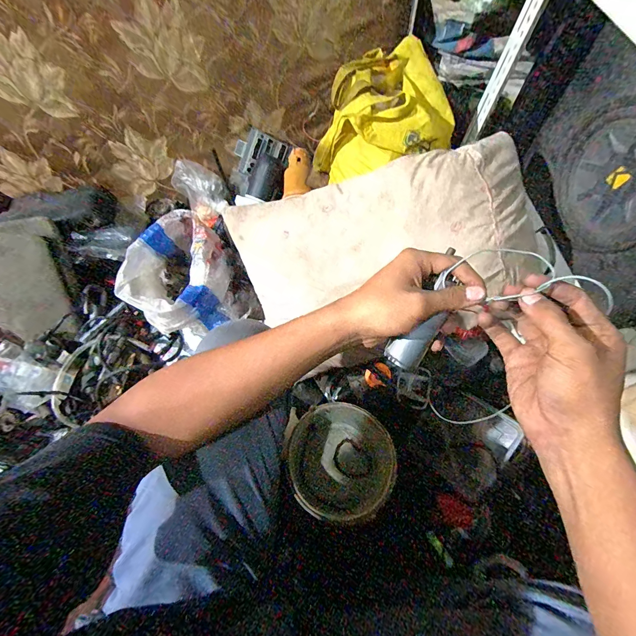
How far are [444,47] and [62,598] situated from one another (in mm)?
1144

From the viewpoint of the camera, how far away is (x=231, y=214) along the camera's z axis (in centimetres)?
65.7

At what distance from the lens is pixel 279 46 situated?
0.687m

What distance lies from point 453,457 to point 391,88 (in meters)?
0.748

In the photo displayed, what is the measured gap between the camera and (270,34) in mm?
670

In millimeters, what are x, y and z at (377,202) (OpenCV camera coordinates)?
(106, -207, 586)

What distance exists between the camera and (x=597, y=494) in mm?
225

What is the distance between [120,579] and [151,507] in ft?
0.318

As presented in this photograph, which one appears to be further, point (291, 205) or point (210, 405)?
point (291, 205)

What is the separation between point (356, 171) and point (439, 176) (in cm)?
17.6

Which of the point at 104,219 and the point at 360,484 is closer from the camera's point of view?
the point at 360,484

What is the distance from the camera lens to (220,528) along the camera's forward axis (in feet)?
1.266

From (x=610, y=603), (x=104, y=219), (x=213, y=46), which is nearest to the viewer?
(x=610, y=603)

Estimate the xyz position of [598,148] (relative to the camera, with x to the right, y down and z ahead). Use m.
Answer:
(0.534, -0.323, 0.621)

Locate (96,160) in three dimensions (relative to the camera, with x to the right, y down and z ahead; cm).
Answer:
(-55.4, -39.3, 81.7)

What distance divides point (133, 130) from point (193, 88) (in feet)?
0.588

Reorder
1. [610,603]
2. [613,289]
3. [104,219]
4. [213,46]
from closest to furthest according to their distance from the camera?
[610,603] < [613,289] < [213,46] < [104,219]

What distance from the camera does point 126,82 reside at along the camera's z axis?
2.303ft

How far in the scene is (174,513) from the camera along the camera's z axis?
0.362m

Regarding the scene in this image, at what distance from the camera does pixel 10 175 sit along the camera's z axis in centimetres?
81.0

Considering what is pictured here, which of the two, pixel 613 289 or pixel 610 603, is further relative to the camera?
pixel 613 289

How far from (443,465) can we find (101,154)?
1.063 meters

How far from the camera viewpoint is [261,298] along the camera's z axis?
2.195 ft
